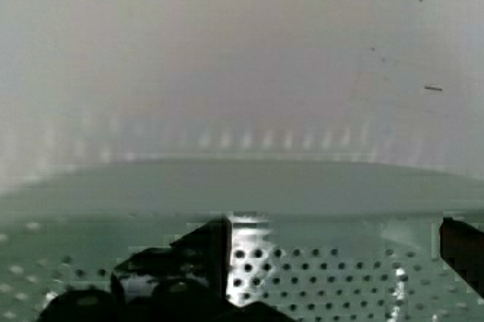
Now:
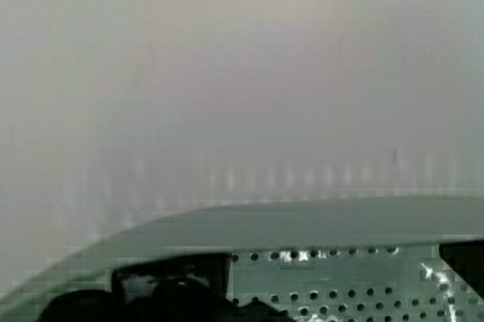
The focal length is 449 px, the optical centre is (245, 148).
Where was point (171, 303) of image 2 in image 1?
on the gripper
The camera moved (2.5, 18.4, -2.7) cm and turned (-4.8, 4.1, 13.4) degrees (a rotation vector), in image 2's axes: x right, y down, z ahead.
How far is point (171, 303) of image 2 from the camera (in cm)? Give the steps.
In image 1: it moves with the camera, so can't triangulate
Depth by eye ≈ 9.7 cm
